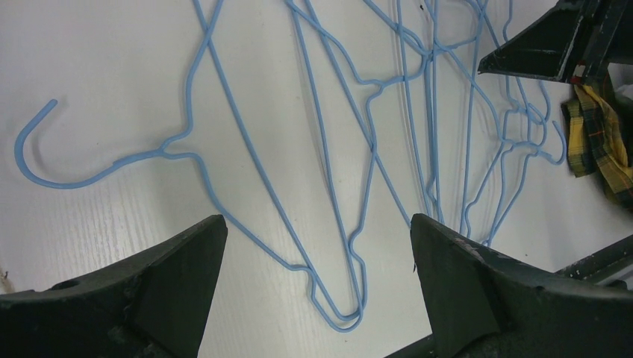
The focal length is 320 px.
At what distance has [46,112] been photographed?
21.5 centimetres

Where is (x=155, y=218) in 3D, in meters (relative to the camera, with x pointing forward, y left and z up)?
(0.241, 0.125, -0.029)

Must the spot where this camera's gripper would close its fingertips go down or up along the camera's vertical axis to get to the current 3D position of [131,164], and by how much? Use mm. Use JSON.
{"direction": "up", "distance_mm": 30}

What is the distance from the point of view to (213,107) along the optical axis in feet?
0.860

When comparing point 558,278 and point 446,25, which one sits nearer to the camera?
point 558,278

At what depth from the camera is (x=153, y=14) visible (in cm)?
24.5

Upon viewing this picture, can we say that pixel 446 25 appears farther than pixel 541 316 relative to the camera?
Yes

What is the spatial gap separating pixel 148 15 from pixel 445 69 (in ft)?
0.994

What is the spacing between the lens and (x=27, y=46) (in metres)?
0.213

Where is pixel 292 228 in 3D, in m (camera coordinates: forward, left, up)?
(0.288, 0.025, -0.043)

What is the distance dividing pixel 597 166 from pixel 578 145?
2.05 inches

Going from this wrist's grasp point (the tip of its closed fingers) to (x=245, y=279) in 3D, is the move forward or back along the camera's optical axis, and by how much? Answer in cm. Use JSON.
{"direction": "forward", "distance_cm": 11.9}

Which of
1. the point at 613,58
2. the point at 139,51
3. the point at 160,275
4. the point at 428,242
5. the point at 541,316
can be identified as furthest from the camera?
the point at 613,58

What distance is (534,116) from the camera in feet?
1.443

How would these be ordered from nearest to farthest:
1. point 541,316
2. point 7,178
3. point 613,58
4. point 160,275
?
point 541,316
point 160,275
point 7,178
point 613,58

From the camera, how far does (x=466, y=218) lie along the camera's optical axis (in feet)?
1.243

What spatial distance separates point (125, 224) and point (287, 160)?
134 millimetres

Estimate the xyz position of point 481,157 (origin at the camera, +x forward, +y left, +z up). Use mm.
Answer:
(392, -195, 27)

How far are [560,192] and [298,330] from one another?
42.1cm

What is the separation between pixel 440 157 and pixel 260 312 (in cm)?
24.8

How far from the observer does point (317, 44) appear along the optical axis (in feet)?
0.995

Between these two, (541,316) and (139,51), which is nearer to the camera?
(541,316)

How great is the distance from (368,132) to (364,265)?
0.133 metres

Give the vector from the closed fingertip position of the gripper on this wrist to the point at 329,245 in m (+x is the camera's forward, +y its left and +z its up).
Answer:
(0.153, -0.010, -0.043)

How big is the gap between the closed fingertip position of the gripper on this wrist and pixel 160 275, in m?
0.075

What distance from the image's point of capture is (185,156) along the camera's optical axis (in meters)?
0.252

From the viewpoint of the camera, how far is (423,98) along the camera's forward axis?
0.356 m
